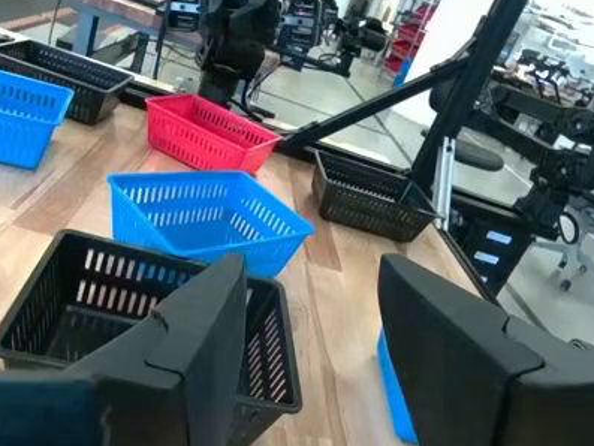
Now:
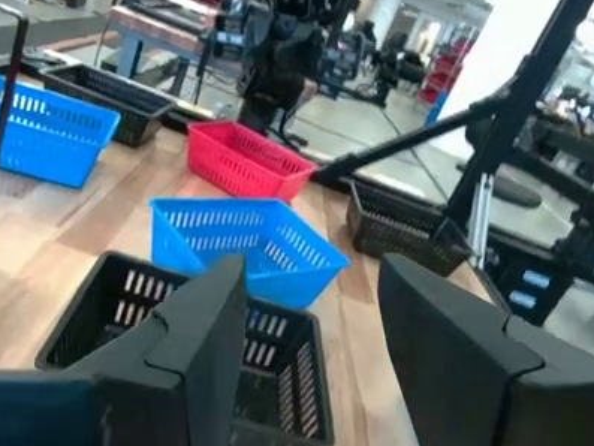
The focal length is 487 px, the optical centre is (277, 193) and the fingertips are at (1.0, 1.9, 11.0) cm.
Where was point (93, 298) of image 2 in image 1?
[50, 279]
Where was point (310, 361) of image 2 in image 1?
[277, 329]
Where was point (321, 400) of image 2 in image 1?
[288, 366]
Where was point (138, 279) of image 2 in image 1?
[98, 256]
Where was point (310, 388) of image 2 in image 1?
[277, 355]
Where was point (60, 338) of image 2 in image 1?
[15, 322]
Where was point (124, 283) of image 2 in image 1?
[84, 262]
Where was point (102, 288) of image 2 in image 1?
[59, 267]
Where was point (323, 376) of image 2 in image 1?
[290, 343]
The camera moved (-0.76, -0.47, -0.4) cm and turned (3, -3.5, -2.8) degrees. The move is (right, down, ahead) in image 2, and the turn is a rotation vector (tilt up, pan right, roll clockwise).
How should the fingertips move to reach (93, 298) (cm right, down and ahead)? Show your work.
Match in image 1: (50, 279)
Lens distortion: small, but there's too little parallax to triangulate reliably
Depth by eye ≈ 30.7 cm
Right of the camera = (x - centre x) * depth / focal length = (93 - 277) * 30.7 / 487 = -11.6 cm
Down from the camera = (y - centre y) * depth / focal length = (298 - 193) * 30.7 / 487 = 6.6 cm
From the fingertips = (right, down, depth) - fingertips = (-11.6, 6.6, 30.7) - (1.0, 1.9, 11.0) = (-12.6, 4.7, 19.7) cm
Between the fingers? no
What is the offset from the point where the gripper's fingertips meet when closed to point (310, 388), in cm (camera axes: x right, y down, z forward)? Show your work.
Match in image 1: (277, 355)
Lens distortion: small
With the camera's turn undone = (277, 355) rotated by (-3, 3.5, 2.8) degrees = (298, 385)
Disparity in x = 298 - 310 = -12 px
Pixels from centre = 298 - 277 = 21 px
Depth = (focal length * move right - pixels from centre * move ahead) / disparity = (487 * (-0.76) - 21 * (-0.4)) / (-12) = (-370.12 - (-8.4)) / (-12) = -361.72 / (-12) = 30.1 cm
Right of the camera = (x - centre x) * depth / focal length = (310 - 277) * 30.1 / 487 = 2.0 cm
Down from the camera = (y - centre y) * depth / focal length = (388 - 193) * 30.1 / 487 = 12.1 cm
From the fingertips = (right, down, depth) - fingertips = (2.0, 12.1, 30.1) - (1.0, 1.9, 11.0) = (1.0, 10.2, 19.1) cm
Between the fingers? no
